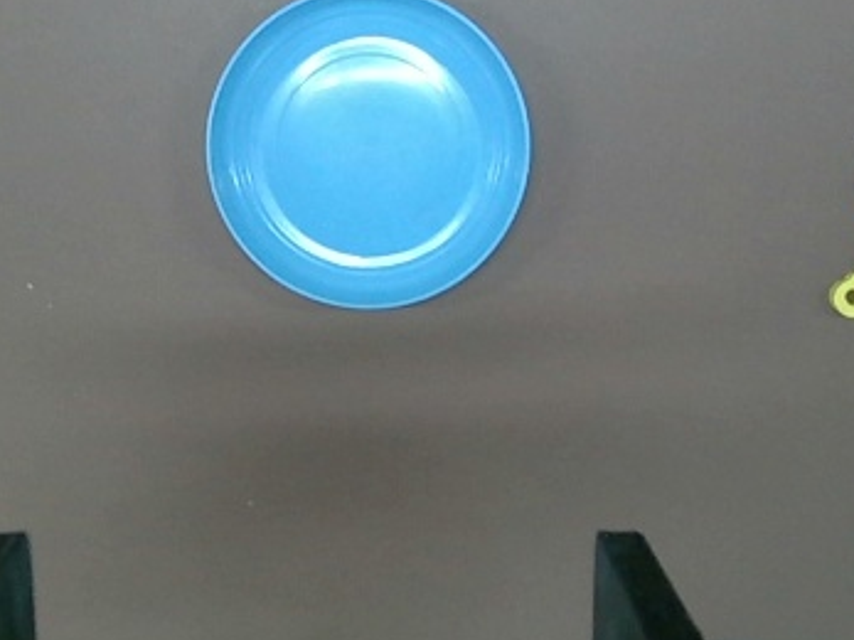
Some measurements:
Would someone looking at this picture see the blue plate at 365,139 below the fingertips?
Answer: no
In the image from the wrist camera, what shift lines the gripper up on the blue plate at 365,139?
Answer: 0.2 cm to the right and 5.8 cm up
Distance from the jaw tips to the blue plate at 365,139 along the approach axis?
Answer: 43.8 cm
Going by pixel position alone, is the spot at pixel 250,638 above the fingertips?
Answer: no
